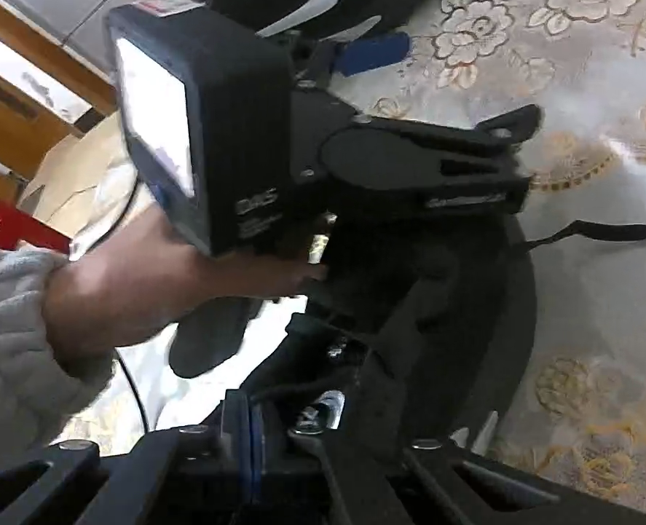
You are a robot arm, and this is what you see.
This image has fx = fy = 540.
**Depth of the point at column 145, row 499 from the viewer in metres?**
Close to 0.067 m.

**Compare the point at column 638, row 8 with the point at column 299, row 246: which one is closer to the camera?**
The point at column 299, row 246, it seems.

**The point at column 585, row 138 — depth in metres?**
I'd say 0.262 m.

